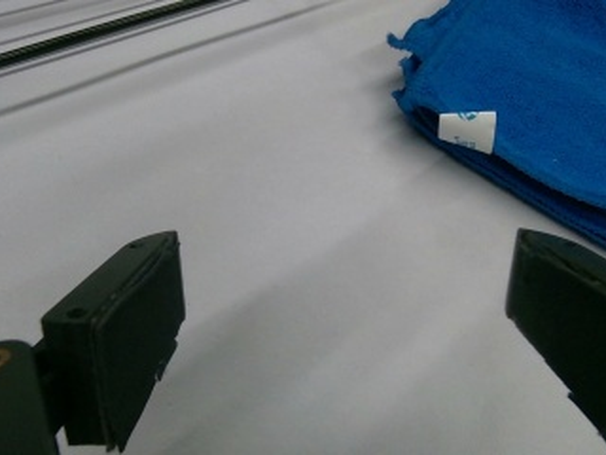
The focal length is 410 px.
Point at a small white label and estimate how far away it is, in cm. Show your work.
Pixel: (468, 129)
Edges: (438, 133), (493, 133)
Apparent size = 493 − 438 = 55 px
Physical size ≈ 2.1 cm
Depth = focal length × physical size ÷ apparent size = 410 × 2.1 ÷ 55 = 15.7 cm
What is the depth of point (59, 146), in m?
0.155
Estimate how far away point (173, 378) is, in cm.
12.1
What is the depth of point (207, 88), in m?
0.181
